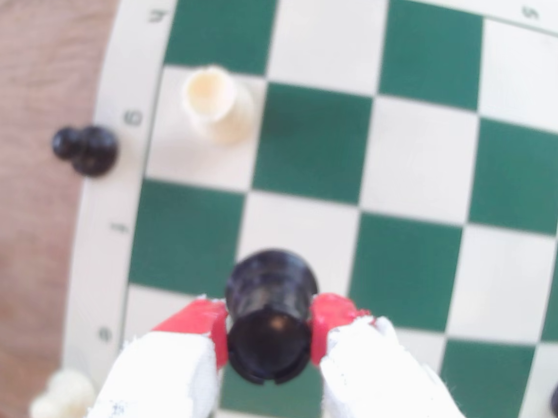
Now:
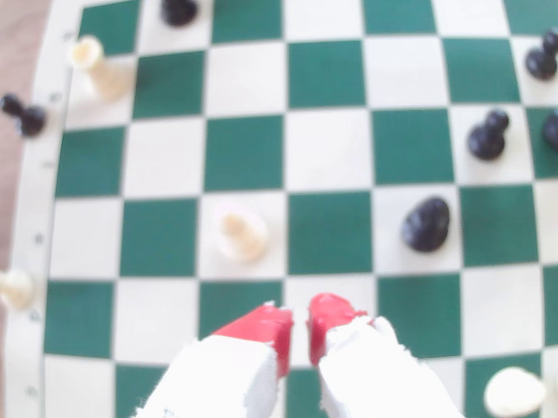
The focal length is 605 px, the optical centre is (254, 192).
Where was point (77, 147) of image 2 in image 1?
[164, 209]
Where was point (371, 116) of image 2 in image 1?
[556, 249]
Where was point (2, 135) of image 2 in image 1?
[45, 157]
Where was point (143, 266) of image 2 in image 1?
[251, 393]
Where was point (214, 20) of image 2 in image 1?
[385, 51]
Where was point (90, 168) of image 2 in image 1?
[184, 244]
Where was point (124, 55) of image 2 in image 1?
[248, 75]
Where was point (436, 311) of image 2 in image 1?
out of view
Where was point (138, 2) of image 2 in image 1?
out of view
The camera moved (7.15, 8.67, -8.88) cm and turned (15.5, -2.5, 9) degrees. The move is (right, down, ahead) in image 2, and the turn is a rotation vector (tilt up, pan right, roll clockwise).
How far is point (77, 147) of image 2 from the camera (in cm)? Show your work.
Match in image 1: (164, 209)
Lens distortion: too large to triangulate
Depth by eye ≈ 28.6 cm
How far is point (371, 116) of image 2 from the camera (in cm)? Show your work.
Match in image 1: (556, 249)
Lens distortion: too large to triangulate
Depth by eye ≈ 26.6 cm
